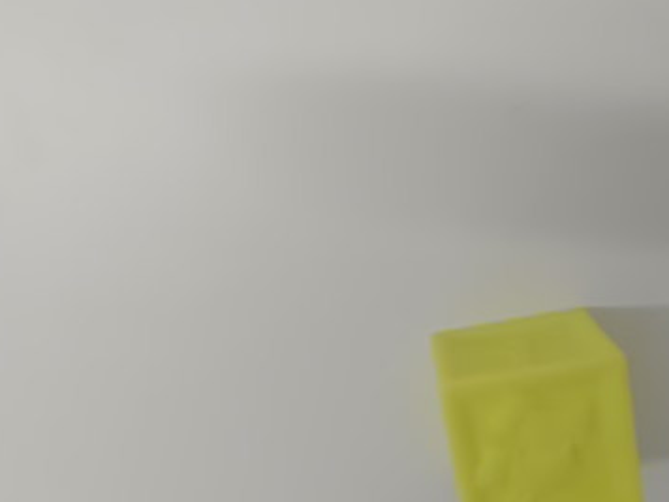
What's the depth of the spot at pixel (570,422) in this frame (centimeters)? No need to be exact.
About 28 cm
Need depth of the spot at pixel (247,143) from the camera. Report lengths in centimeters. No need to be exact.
About 32 cm
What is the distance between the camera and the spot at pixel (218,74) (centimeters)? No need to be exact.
About 31 cm
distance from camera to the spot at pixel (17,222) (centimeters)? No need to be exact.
About 32 cm
